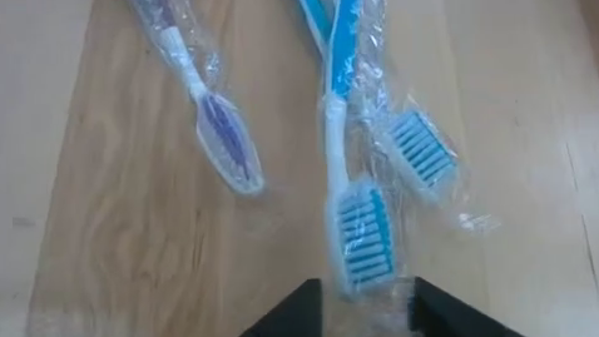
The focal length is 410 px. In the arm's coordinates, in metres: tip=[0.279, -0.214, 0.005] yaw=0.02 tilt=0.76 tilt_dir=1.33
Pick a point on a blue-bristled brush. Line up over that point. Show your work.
Blue-bristled brush: pixel (362, 238)
Spot straight below the gripper: (367, 293)
Offset right in the picture ≈ -0.005 m
Offset up in the picture ≈ 0.012 m
Picture right, in the arm's axes = (cos(yaw), sin(yaw)) = (cos(0.02), sin(0.02)) = (1.000, 0.020)
Picture up, in the arm's axes = (-sin(yaw), cos(yaw)) = (-0.020, 1.000)
Move = offset right · picture right + offset up · picture up = -0.005 · (1.000, 0.020) + 0.012 · (-0.020, 1.000) = (-0.005, 0.012) m
New position = tip + move = (0.279, -0.214) + (-0.005, 0.012) = (0.274, -0.202) m
Distance to move = √((-0.005)² + 0.012²) = 0.013 m
Lined up before moving (within 0.02 m)? 0.013 < 0.02, so yes
